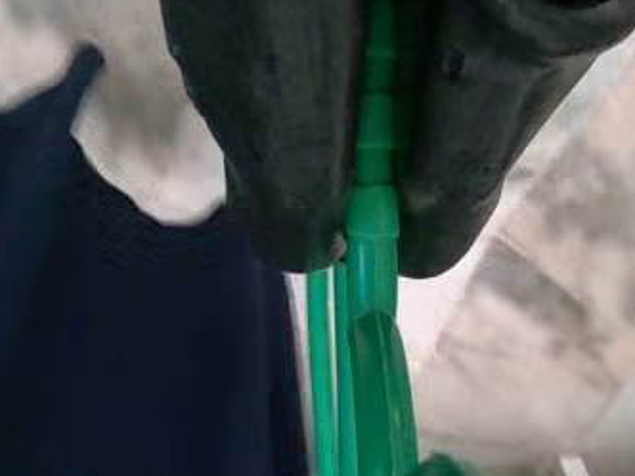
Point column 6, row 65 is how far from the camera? Around 76.5 centimeters.
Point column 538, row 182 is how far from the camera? Around 88.8 centimeters.
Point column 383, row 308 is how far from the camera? Around 8.1 centimeters.
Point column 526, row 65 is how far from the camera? Around 6.2 centimeters.
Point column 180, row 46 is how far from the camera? Around 6.4 centimeters.
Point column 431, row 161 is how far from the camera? Around 7.2 centimeters.
